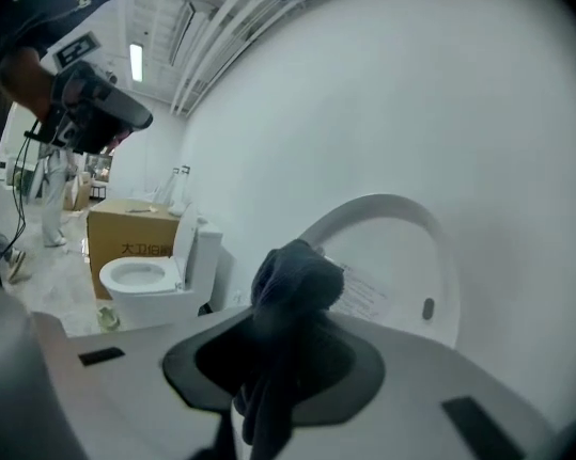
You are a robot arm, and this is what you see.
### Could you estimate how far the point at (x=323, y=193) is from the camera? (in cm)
49.4cm

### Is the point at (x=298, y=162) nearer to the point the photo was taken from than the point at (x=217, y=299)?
yes

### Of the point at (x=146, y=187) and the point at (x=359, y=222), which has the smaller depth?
the point at (x=359, y=222)

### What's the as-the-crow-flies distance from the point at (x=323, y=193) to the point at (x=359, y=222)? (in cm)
17.9cm

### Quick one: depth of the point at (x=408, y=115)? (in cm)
31.9cm

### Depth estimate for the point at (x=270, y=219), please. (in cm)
65.7cm

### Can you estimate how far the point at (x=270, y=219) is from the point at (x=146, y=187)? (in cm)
345.2cm

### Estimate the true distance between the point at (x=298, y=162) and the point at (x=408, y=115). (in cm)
38.6cm

